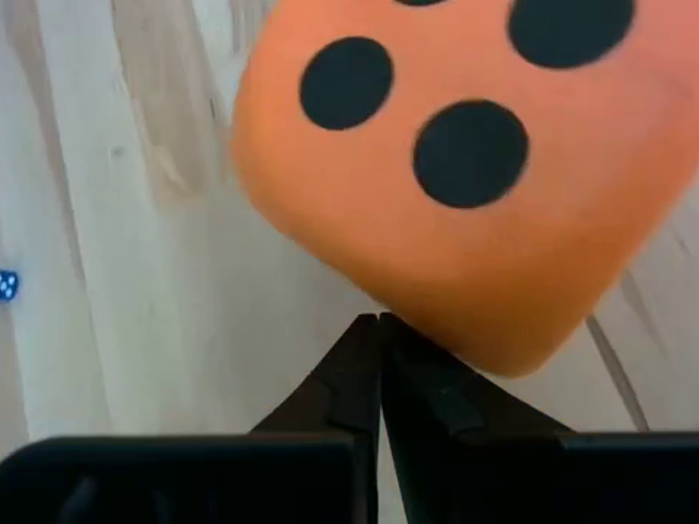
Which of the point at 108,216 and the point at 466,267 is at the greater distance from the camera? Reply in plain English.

Of the two, the point at 108,216 and the point at 466,267, the farther is the point at 108,216.

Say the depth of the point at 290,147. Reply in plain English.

Looking through the camera, the point at 290,147 is about 8.5 cm away.

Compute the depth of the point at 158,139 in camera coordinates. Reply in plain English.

From where the picture was taken, the point at 158,139 is about 20.1 cm away.

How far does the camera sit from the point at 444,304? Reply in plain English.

From the viewpoint of this photo, the point at 444,304 is 7.7 cm away.

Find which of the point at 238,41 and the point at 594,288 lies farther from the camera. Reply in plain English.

Comparing how far the point at 238,41 and the point at 594,288 are from the camera, the farther is the point at 238,41.

